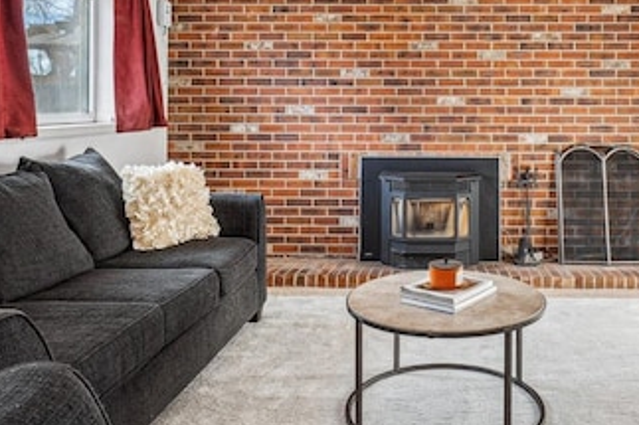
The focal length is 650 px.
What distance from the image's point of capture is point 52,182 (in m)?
3.16

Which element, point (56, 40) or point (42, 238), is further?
point (56, 40)

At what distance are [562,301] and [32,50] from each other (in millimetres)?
3355

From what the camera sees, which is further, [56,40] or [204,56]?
[204,56]

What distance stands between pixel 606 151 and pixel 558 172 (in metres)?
0.39

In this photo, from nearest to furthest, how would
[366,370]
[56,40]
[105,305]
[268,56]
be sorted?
[105,305] → [366,370] → [56,40] → [268,56]

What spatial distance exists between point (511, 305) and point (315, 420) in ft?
2.76

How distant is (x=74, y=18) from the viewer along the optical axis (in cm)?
418

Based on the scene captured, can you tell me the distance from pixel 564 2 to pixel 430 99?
48.0 inches

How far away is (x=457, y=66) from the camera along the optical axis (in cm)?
459

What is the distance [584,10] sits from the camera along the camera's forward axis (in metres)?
4.35

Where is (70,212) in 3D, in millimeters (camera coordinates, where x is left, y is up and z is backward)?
(1085, 19, -3146)

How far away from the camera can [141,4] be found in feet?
14.5

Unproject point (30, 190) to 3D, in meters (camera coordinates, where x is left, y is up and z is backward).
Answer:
(1.15, 0.11, -2.89)

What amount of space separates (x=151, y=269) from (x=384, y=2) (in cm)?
267

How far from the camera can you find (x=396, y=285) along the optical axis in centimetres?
261

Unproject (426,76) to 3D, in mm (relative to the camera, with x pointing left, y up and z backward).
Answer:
(-786, 1005, -4642)

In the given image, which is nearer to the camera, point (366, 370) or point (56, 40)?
point (366, 370)

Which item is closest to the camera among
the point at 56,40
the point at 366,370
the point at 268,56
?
the point at 366,370

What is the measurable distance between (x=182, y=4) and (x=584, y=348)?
370 centimetres

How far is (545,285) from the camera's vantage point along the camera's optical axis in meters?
4.16

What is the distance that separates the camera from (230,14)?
487cm

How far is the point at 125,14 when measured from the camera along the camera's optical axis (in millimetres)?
4252
